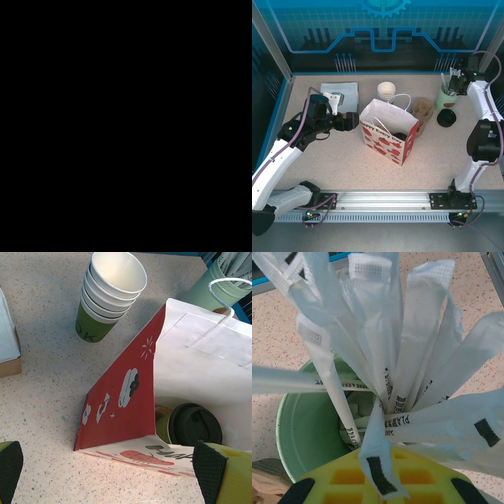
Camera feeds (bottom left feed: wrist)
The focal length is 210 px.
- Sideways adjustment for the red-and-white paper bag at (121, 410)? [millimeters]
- Right by 12 mm
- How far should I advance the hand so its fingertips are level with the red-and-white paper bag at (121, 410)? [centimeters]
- 8.7 cm
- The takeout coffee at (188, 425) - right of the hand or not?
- Yes
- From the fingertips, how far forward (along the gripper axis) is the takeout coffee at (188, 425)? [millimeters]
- 163 mm
